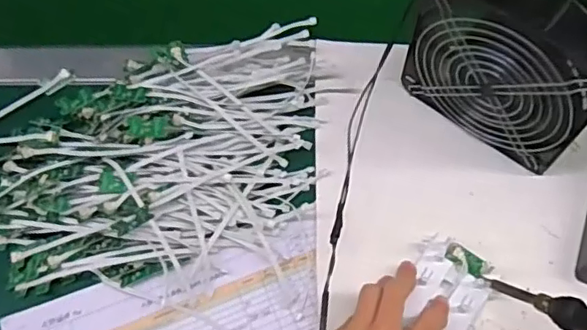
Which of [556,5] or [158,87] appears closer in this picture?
[556,5]

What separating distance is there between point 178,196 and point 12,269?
13.9 cm

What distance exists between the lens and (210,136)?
488mm

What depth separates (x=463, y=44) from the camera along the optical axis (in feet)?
1.462

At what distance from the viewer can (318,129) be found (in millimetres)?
527

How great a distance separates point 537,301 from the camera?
0.399m

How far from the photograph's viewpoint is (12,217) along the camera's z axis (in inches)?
18.56

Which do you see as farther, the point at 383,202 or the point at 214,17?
the point at 214,17

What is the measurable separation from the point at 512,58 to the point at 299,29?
0.681 feet

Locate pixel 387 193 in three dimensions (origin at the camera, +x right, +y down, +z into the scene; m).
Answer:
(0.083, 0.025, 0.515)

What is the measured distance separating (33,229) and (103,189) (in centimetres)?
6.5

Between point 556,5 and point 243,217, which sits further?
point 243,217

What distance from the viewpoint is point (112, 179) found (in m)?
0.472

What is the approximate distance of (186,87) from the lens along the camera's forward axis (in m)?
0.518

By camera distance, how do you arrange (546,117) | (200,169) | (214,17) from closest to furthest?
(546,117) < (200,169) < (214,17)

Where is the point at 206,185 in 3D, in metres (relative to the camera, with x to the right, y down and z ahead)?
(-0.070, 0.016, 0.476)

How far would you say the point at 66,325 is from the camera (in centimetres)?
44.7

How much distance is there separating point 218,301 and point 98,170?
148mm

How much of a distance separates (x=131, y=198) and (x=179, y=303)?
0.089 meters

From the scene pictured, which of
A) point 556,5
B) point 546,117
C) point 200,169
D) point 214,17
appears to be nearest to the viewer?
point 556,5

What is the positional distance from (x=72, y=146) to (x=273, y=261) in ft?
0.646

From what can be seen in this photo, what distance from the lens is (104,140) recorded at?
0.487 metres

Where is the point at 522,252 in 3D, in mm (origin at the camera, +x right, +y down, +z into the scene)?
(186, 71, 474)
